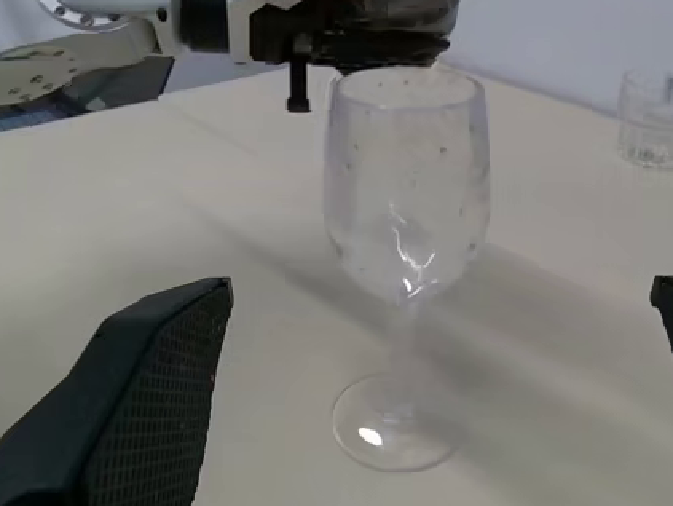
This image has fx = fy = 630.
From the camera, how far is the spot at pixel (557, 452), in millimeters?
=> Its depth is about 305 mm.
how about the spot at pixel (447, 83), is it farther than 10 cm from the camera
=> Yes.
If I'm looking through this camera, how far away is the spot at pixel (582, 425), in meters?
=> Roughly 0.32 m.
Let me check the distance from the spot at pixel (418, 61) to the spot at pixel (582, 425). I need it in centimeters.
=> They're about 21 cm apart.
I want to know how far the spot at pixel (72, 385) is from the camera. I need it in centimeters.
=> About 7 cm from the camera.
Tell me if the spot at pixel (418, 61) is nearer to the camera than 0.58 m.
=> Yes.
